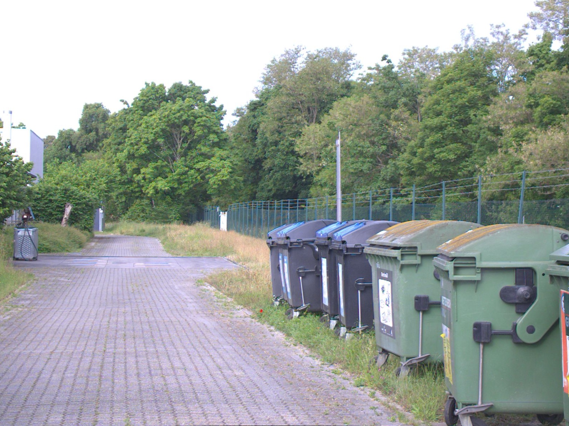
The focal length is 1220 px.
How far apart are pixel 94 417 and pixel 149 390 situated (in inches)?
56.5

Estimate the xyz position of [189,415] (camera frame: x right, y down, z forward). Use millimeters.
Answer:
(-704, 1488, 8965)

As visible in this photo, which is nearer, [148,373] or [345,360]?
[148,373]

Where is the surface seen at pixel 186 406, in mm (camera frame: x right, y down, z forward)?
(-769, 1509, 9561)

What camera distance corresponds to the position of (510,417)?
25.5ft

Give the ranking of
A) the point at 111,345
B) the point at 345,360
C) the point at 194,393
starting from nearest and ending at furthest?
the point at 194,393, the point at 345,360, the point at 111,345

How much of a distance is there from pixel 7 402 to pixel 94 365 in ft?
8.42

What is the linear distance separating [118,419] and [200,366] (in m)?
3.55

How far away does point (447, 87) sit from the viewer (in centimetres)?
7236

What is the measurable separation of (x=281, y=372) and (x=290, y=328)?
15.2 ft

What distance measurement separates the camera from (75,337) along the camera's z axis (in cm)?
1552

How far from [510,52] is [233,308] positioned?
52.0m

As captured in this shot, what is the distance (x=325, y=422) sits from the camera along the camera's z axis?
9.07 meters

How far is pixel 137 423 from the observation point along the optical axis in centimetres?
849

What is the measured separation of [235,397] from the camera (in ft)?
32.9

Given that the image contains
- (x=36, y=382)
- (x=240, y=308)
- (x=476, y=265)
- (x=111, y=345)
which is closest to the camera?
(x=476, y=265)

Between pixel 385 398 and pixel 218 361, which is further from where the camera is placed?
pixel 218 361

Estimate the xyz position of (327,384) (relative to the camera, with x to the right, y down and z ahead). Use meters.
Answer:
(0.39, 1.56, 11.17)

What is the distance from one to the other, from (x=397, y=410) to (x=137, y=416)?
2009 millimetres

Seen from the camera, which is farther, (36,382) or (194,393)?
(36,382)

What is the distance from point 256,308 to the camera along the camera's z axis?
21388 mm

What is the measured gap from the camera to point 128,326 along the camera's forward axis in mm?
16902

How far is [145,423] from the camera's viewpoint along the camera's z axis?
859cm
